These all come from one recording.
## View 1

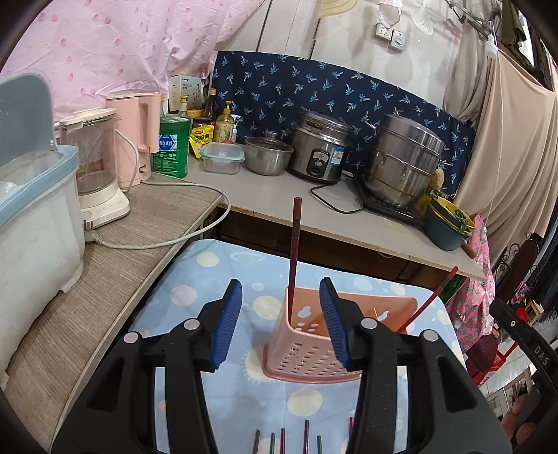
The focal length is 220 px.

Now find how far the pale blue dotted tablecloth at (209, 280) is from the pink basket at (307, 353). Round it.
25 centimetres.
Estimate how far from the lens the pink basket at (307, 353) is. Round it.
20 centimetres.
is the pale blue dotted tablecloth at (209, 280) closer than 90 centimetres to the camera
Yes.
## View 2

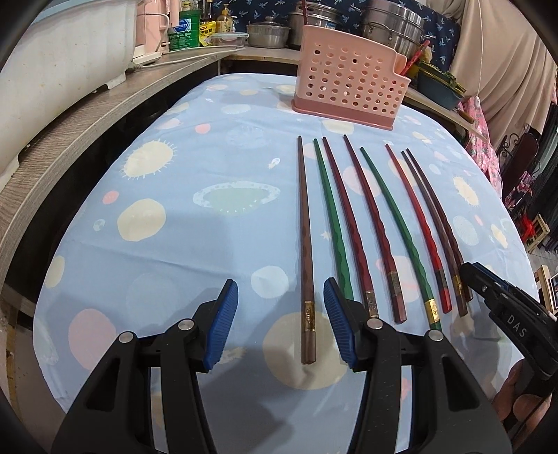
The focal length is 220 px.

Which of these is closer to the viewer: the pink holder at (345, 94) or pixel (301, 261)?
Pixel (301, 261).
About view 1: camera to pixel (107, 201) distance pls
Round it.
35 centimetres.
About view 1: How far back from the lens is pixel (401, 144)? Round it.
62 centimetres.
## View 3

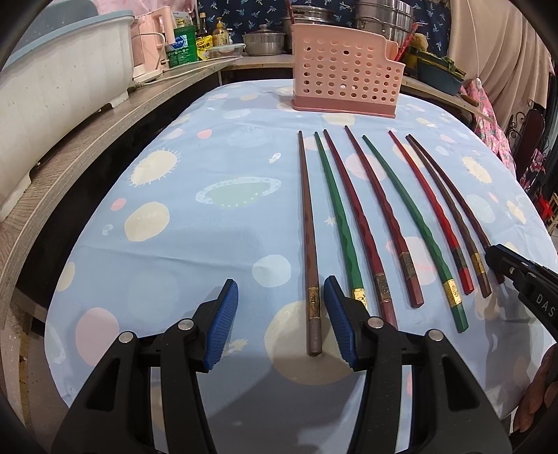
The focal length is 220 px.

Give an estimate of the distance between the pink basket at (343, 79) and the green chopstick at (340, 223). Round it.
25 centimetres.
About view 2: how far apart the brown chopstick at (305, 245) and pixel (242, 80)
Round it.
43 centimetres.
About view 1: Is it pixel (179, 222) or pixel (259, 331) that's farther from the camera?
Pixel (179, 222).
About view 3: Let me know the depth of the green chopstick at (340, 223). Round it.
16 centimetres.
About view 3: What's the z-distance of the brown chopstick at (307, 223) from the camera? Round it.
16 centimetres.
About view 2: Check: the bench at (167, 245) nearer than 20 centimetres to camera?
Yes.
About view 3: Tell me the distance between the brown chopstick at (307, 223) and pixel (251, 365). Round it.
10 centimetres.
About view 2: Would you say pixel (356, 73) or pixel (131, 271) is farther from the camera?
Pixel (356, 73).
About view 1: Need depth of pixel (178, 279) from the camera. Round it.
36 centimetres.
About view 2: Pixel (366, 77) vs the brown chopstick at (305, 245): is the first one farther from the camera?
Yes.
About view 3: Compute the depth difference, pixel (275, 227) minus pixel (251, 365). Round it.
6 centimetres.
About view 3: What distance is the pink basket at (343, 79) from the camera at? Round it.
26 centimetres.
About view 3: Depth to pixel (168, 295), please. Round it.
12 centimetres.
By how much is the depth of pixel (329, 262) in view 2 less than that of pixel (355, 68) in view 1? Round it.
69 centimetres.
